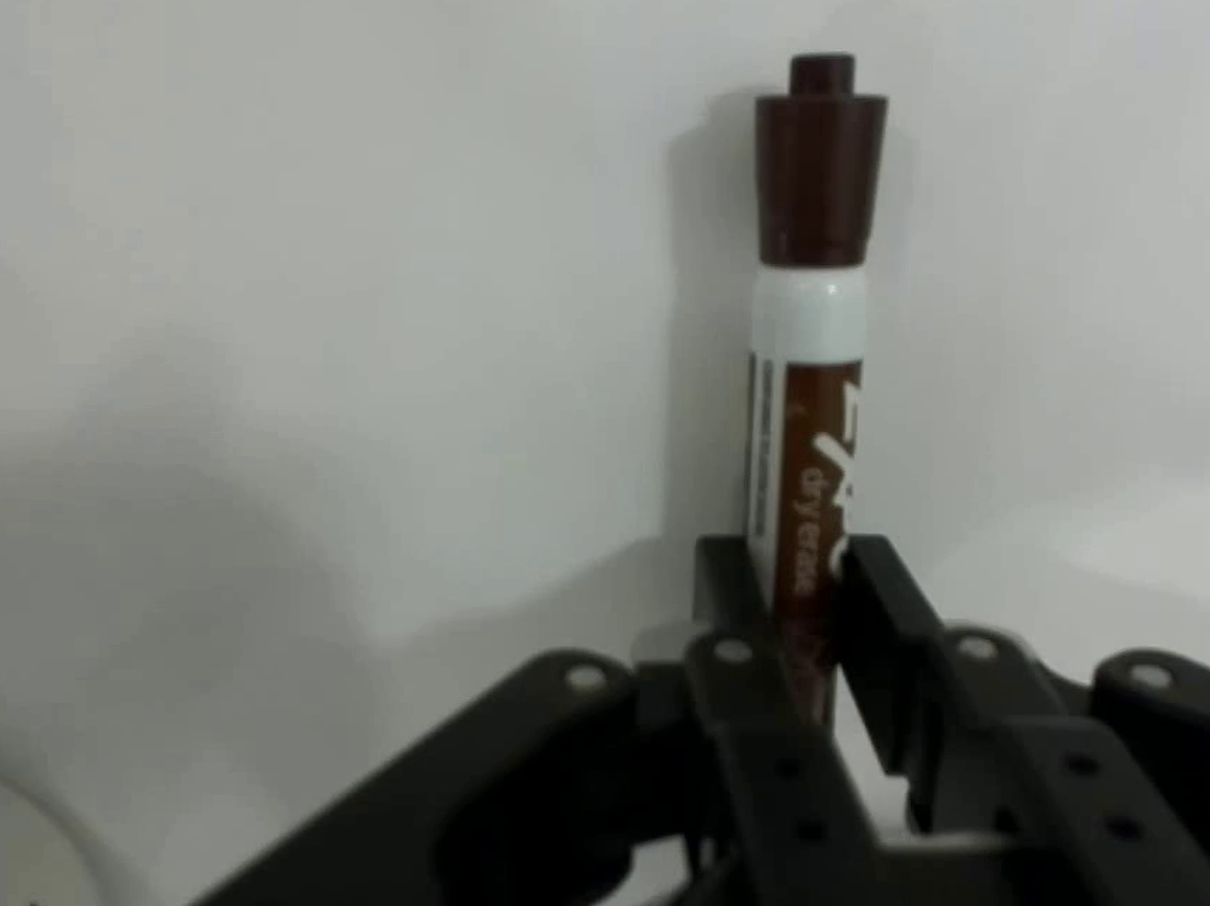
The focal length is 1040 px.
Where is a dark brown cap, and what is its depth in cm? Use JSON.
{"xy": [816, 123], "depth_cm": 14.0}
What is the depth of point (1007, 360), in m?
0.17
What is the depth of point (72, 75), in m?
0.16
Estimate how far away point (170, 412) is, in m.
0.17
